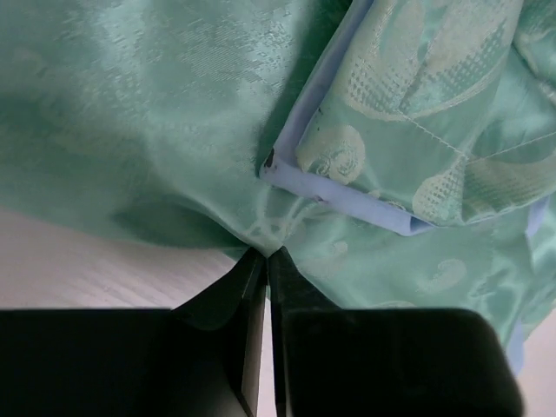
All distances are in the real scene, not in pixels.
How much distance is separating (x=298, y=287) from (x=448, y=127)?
0.080 meters

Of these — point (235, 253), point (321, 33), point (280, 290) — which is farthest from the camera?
point (235, 253)

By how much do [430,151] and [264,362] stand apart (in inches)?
5.17

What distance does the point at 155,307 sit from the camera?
0.465 feet

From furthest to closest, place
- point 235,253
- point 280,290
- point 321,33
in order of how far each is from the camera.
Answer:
point 235,253 → point 321,33 → point 280,290

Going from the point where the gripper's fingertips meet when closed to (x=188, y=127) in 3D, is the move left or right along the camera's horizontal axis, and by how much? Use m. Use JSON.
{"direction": "left", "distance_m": 0.024}

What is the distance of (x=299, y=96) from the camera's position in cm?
10.8

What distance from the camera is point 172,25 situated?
102 mm

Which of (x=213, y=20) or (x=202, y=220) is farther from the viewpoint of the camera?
(x=202, y=220)

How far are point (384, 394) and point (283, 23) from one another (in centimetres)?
11.3

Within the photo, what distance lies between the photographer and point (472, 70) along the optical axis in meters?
0.117

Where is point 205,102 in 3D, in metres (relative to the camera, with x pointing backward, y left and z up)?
(-0.111, 0.025, 0.036)

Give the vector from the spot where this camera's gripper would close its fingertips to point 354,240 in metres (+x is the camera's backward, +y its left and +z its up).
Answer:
(-0.007, -0.040, 0.004)

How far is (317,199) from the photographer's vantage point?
4.68 inches

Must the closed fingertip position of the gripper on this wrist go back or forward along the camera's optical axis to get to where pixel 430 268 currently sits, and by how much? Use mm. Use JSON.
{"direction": "forward", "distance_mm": 35}

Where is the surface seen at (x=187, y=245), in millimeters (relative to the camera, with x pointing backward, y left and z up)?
(-133, 37, -13)

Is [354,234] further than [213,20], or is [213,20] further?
[354,234]

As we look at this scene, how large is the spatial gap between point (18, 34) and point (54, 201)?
48 millimetres

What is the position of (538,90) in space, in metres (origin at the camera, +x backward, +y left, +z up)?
(-0.152, -0.117, 0.056)

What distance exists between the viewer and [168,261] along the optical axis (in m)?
0.138

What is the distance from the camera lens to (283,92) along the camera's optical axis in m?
0.117

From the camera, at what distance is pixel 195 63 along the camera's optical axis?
10.7 centimetres

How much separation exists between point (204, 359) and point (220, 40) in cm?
9.6

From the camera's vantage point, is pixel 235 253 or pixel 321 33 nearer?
pixel 321 33

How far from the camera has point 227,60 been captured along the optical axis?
11.0 centimetres

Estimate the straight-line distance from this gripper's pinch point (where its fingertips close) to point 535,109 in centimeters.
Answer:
13.9

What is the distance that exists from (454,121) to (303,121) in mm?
57
